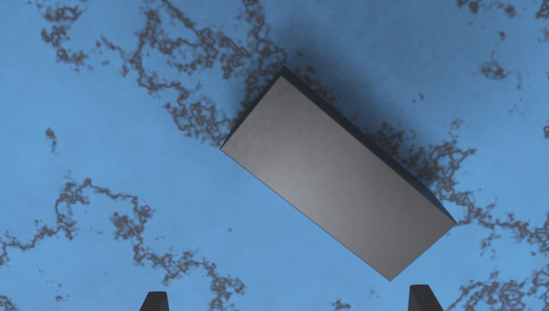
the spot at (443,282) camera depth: 8.1 in
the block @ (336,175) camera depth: 6.0 in
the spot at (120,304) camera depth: 8.8 in
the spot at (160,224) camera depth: 8.0 in
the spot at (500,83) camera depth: 6.7 in
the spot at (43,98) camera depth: 7.3 in
